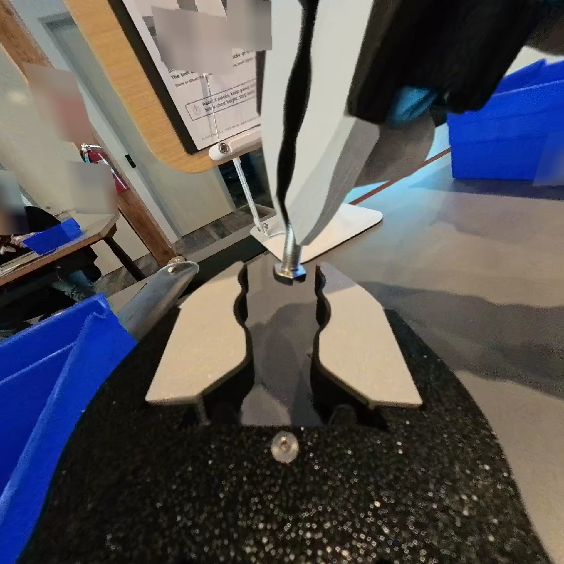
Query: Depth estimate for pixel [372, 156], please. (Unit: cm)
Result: 9.1 cm
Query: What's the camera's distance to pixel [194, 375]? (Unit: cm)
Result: 6.8 cm
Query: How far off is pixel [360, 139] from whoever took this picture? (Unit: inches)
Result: 3.0 in
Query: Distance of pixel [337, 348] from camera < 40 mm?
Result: no
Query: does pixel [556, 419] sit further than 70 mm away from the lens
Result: yes
